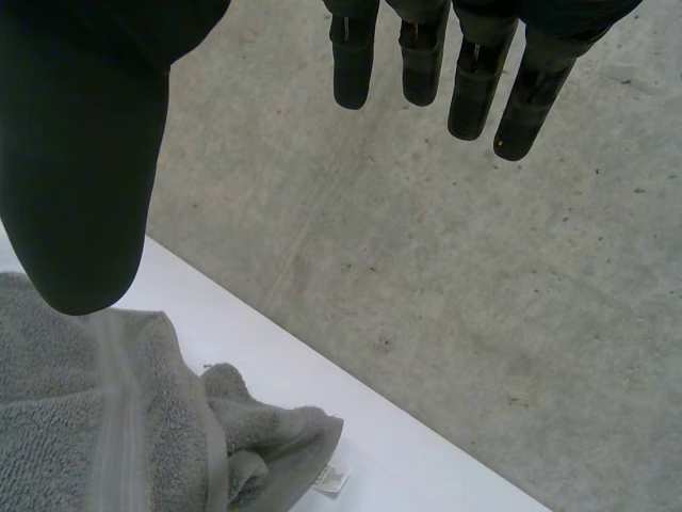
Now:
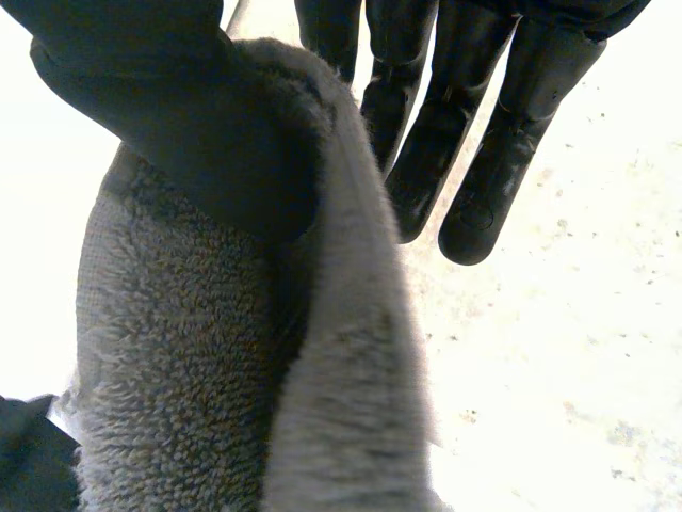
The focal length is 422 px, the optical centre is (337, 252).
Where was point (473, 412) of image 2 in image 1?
[386, 342]
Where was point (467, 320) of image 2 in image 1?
[387, 251]
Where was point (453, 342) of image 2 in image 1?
[372, 273]
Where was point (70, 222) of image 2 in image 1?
out of view
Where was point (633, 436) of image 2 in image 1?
[531, 367]
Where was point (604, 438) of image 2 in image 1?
[505, 369]
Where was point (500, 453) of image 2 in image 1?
[408, 382]
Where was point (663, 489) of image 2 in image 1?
[550, 413]
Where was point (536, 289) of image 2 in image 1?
[457, 222]
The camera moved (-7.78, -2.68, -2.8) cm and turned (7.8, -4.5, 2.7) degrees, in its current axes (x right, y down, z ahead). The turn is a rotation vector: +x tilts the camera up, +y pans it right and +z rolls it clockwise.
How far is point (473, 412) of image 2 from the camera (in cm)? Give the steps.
In image 1: (386, 342)
Lens distortion: small
Corrected for the turn = (386, 342) rotated by (-7.8, 4.5, -2.7) degrees = (428, 402)
Disparity in x = 428 − 473 = -45 px
Pixels from centre = 428 − 337 = 91 px
Depth = (focal length × move right − pixels from centre × move ahead) / disparity = (422 × (-7.78) − 91 × (-2.8)) / (-45) = (-3283.16 − (-254.8)) / (-45) = -3028.36 / (-45) = 67.3 cm
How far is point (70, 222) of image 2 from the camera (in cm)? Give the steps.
In image 1: out of view, so can't triangulate
Estimated depth ≈ 79.1 cm
